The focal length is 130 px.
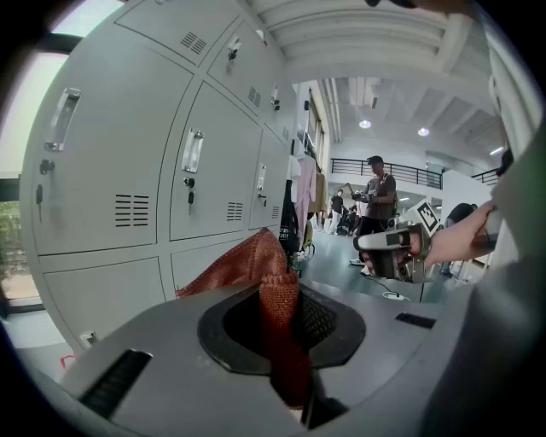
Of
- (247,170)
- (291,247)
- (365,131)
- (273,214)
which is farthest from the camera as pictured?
(365,131)

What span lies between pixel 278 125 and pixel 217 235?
0.582 m

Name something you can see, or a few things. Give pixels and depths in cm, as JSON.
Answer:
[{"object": "reddish-brown cloth", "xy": [265, 282], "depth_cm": 7.6}]

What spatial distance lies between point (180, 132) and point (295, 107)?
2.601ft

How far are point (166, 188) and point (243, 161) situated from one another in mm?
264

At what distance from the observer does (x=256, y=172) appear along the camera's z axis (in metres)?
0.490

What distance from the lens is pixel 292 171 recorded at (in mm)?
1250

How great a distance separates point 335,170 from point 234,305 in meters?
6.173

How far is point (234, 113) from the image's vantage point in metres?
0.339

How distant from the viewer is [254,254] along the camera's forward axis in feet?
0.329

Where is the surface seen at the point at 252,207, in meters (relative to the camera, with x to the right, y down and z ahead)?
(-0.086, -0.039, 0.511)

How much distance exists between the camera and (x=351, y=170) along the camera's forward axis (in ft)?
16.225

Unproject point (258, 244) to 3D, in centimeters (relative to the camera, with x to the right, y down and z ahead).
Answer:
(-1.3, 2.2, 10.2)

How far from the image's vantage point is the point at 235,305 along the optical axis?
6.4cm

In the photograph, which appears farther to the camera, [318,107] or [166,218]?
[318,107]

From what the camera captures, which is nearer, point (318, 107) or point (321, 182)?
point (321, 182)

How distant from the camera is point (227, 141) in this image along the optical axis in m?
0.347

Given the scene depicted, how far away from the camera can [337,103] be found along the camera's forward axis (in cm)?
323.9
